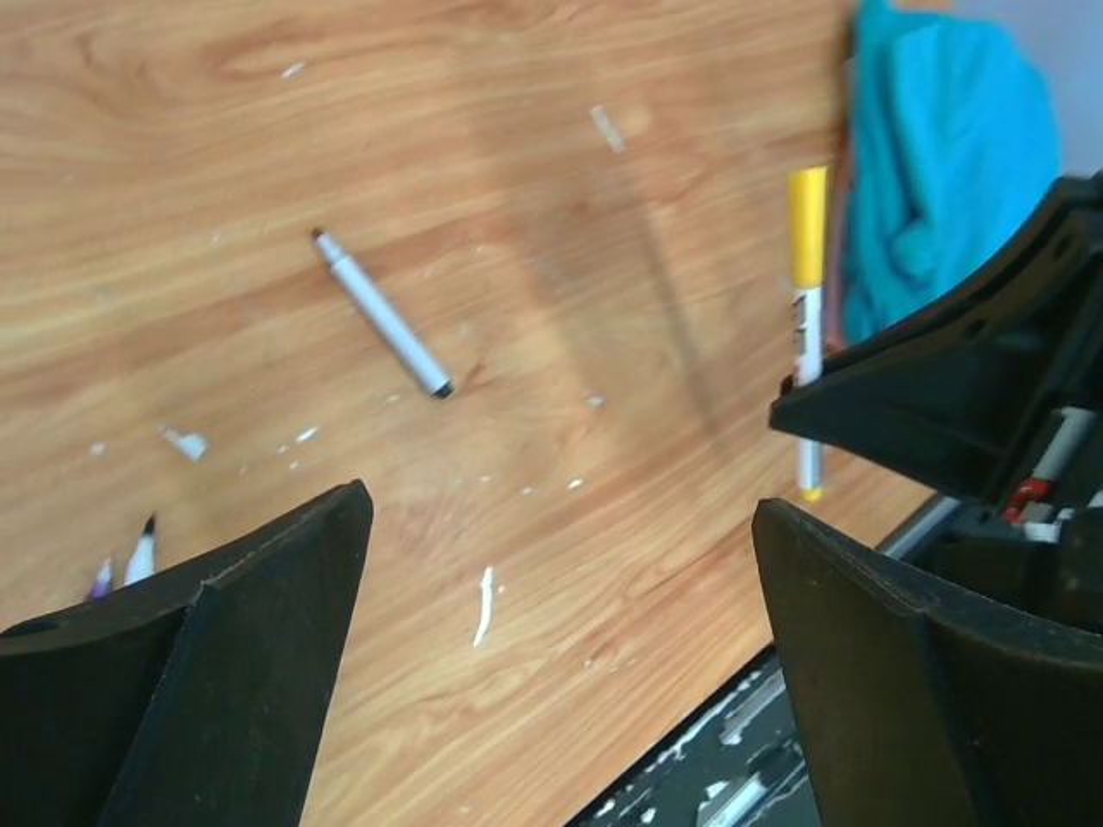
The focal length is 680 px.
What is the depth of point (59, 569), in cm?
22.6
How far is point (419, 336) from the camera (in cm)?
29.5
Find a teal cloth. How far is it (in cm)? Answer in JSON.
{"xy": [952, 121], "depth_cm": 44.2}
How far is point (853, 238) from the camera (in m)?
0.416
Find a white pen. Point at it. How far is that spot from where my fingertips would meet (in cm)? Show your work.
Where the fingertips would meet: pixel (558, 503), depth ≈ 14.9 cm
White pen: pixel (350, 274), depth ≈ 27.5 cm
Forward = object depth − fingertip depth = 27.5 − 14.9 = 12.6 cm
Right of the fingertips ≈ -8.6 cm
Down from the fingertips ≈ -7.8 cm
Straight-line distance = √(forward² + right² + down²) = √(12.6² + (-8.6)² + (-7.8)²) = 17.1 cm
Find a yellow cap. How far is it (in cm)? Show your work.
Pixel: (805, 181)
Edge pixels: (808, 169), (808, 288)
Size in pixels = 288 − 169 = 119 px
True size ≈ 4.1 cm
Distance from the camera = focal length × true size / size in pixels = 680 × 4.1 / 119 = 23.4 cm
